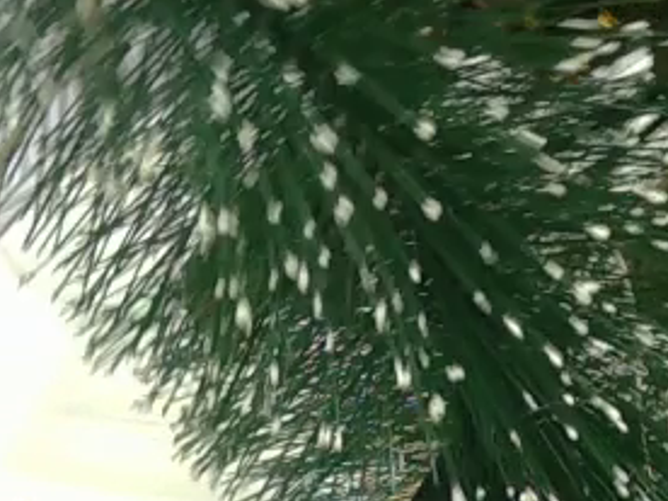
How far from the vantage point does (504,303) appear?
0.353 ft

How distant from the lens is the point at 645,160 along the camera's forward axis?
0.373 feet

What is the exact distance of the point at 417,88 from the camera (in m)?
0.105

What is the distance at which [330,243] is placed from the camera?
4.28 inches

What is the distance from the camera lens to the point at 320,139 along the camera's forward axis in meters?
0.105

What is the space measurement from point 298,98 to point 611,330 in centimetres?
4.6

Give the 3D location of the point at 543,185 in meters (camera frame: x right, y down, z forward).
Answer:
(0.024, -0.008, 0.109)

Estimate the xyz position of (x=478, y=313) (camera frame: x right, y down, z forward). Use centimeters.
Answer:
(1.7, 0.7, 10.7)

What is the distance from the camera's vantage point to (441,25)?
0.104m

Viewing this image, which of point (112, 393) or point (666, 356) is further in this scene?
point (112, 393)

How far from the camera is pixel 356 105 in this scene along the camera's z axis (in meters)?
0.104

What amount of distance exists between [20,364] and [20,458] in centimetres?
9.9

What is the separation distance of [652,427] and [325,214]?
0.050 meters

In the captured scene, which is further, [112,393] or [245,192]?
[112,393]

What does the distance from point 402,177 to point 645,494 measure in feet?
0.171

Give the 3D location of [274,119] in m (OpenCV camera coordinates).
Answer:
(-0.006, -0.014, 0.105)

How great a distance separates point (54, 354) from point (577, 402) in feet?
1.936

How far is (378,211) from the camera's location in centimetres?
10.7

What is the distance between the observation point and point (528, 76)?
0.354 ft

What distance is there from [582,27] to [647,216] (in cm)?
2.4
